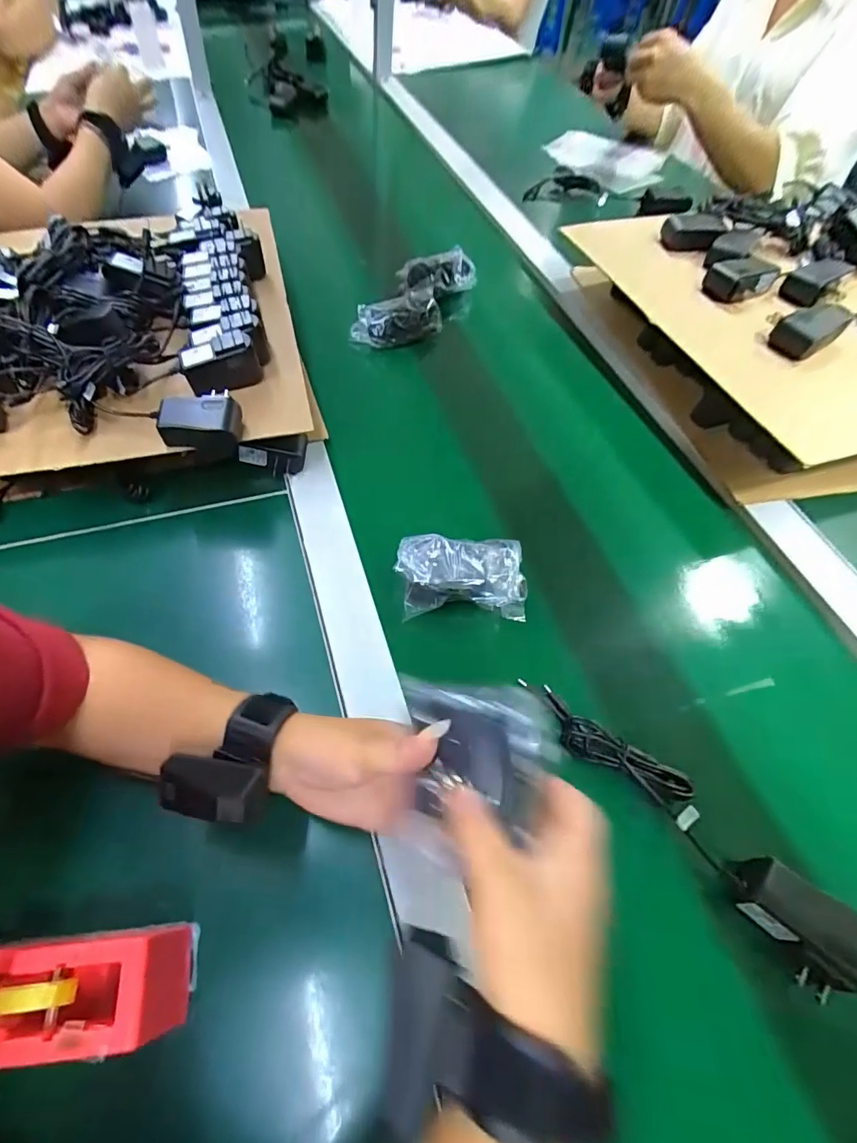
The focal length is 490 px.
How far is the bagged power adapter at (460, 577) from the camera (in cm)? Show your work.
Edges: (395, 572), (523, 573)
True span: about 11.9 cm
Apparent span = sqrt((523 - 395)^2 + (573 - 572)^2) = 128 px
Depth = focal length * true span / apparent span = 490 * 11.9 / 128 = 45.6 cm
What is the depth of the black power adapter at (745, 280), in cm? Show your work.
Edges: (700, 286), (780, 272)
True span: about 9.4 cm
Apparent span = sqrt((780 - 700)^2 + (286 - 272)^2) = 81 px
Depth = focal length * true span / apparent span = 490 * 9.4 / 81 = 56.9 cm
